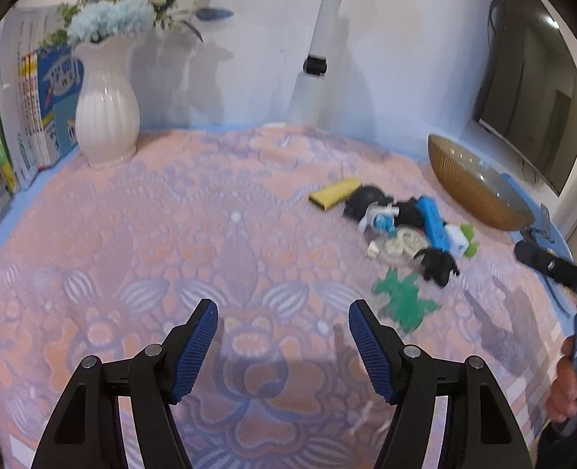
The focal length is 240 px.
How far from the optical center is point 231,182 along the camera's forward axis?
243mm

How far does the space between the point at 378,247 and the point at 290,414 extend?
149 millimetres

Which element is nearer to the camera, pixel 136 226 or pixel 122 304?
pixel 122 304

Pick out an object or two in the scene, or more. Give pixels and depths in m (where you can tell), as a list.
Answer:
- yellow bar (335, 193): 0.250 m
- white lamp post (319, 59): 0.278 m
- ribbed amber glass bowl (474, 186)
- white cube (456, 244): 0.214 m
- blue box (433, 219): 0.232 m
- dark TV (536, 87)

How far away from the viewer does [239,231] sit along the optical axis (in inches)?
7.64

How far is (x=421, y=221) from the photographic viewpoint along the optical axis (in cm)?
23.3

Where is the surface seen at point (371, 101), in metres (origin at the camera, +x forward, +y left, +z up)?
(0.406, -0.167, 0.266)

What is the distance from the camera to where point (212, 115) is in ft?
1.266

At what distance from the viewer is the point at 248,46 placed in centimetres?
30.5

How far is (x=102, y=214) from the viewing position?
173mm

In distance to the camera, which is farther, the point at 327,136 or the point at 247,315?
the point at 327,136

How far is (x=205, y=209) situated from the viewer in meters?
0.205

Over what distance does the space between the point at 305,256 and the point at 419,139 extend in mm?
481

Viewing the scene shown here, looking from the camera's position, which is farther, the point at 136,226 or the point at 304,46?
the point at 304,46

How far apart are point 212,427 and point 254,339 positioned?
0.060 metres

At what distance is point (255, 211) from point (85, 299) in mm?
163

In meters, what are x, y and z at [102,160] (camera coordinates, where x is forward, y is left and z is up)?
(0.221, 0.232, 0.096)

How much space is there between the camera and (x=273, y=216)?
0.711 feet
